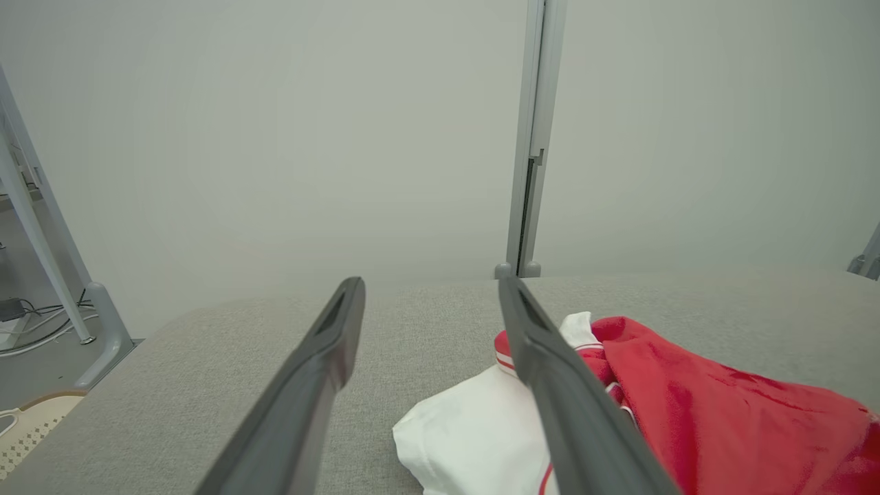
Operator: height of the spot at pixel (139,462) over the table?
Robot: about 0 mm
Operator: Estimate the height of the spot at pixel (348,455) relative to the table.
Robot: about 0 mm
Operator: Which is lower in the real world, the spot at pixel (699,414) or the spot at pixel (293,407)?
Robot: the spot at pixel (699,414)
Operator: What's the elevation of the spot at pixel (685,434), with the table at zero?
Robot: about 33 mm
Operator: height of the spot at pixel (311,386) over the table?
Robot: about 164 mm
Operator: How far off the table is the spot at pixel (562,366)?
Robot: about 164 mm
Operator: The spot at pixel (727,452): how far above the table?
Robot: about 31 mm
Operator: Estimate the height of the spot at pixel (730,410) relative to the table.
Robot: about 35 mm
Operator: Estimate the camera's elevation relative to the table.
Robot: about 213 mm
